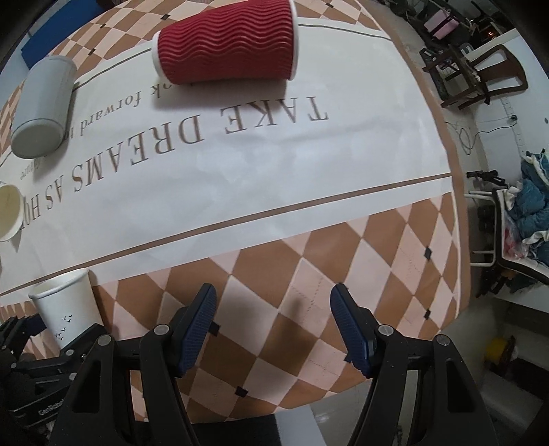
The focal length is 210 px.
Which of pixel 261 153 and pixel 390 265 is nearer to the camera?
pixel 261 153

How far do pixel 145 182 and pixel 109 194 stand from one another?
0.042 meters

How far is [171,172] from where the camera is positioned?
156 mm

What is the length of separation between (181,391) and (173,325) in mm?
171

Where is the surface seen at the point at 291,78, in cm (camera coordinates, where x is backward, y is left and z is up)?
(-14.2, -1.5, 13.0)

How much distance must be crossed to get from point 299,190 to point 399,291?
15.1 cm

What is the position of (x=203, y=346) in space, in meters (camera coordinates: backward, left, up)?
(-0.166, 0.063, -0.103)

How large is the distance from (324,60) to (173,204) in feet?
0.706

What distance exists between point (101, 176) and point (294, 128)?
0.187m

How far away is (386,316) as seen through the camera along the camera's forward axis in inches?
7.51

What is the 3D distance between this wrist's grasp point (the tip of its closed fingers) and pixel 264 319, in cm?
5.9

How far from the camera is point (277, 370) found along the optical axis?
177mm

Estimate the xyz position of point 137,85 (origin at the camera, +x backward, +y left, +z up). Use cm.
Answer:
(-14.4, 14.0, 15.2)

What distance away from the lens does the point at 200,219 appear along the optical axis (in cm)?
16.2

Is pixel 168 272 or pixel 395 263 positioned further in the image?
pixel 395 263

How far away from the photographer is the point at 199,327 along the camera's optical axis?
0.082 metres

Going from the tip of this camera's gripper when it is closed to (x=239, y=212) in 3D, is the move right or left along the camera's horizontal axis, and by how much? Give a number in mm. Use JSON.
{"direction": "left", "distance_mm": 28}

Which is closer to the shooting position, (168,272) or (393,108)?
(168,272)

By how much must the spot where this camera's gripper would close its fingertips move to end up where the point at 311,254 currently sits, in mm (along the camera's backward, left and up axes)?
(-46, -31, 18)

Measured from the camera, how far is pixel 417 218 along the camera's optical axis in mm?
191

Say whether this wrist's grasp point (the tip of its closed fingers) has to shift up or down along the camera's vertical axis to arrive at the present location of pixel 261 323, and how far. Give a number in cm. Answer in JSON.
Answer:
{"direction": "down", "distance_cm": 4.2}

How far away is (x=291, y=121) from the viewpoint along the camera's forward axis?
168mm

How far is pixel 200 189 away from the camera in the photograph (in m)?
0.161

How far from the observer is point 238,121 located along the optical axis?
0.162 metres

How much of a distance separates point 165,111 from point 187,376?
257 millimetres
